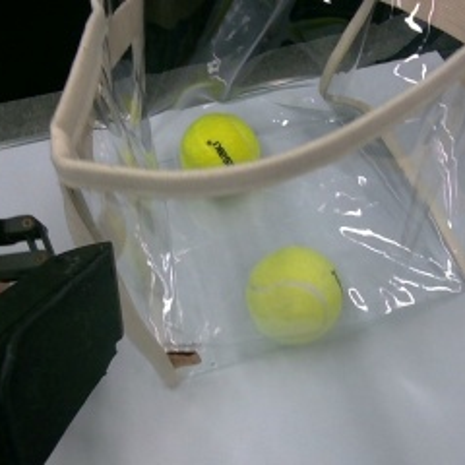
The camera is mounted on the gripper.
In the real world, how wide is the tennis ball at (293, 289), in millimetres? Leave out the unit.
60
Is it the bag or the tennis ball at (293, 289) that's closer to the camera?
tennis ball
